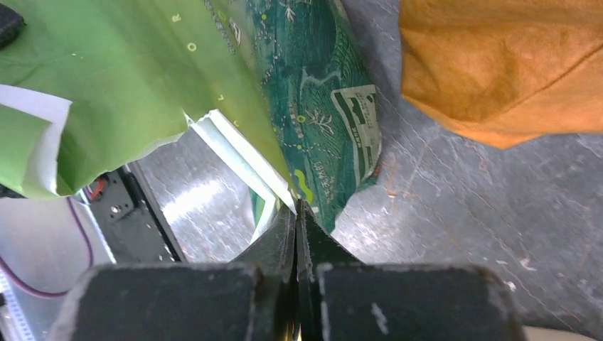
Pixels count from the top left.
Tell me whether the jaws would still fall short of the green bag seen at [313, 106] once pushed 3.6 cm along their axis. Reply YES or NO. Answer: YES
Give the lateral move that would center the gripper on the green bag seen at [313, 106]. Roughly is fine. Tell me briefly. Answer: For the green bag seen at [313, 106]: 1 cm right.
